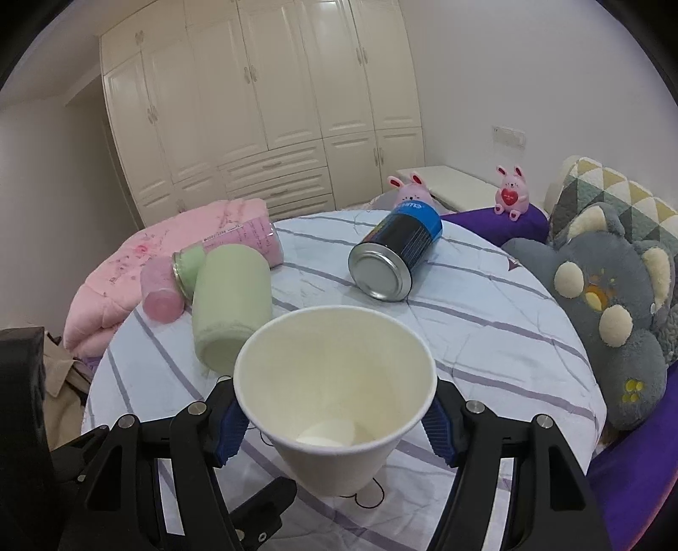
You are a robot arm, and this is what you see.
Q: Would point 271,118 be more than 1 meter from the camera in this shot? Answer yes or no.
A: Yes
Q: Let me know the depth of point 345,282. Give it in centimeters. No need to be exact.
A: Around 28 centimeters
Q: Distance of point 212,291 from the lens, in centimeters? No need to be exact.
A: Around 20 centimeters
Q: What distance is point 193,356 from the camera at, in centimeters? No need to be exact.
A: Around 23 centimeters
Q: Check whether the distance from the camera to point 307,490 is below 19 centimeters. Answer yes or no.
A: Yes
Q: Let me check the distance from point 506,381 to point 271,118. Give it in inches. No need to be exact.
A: Around 76 inches
